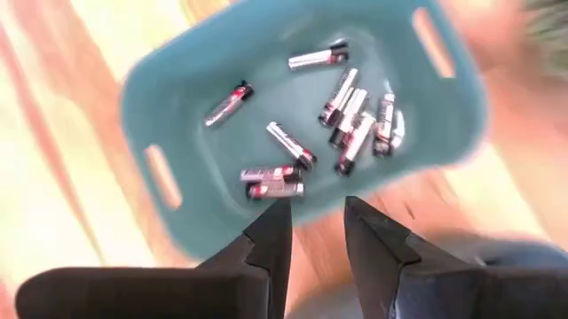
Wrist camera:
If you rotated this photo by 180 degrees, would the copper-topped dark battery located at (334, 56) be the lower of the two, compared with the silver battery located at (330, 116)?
Yes.
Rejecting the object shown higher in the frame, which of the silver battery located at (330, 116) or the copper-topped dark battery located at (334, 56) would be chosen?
The silver battery.
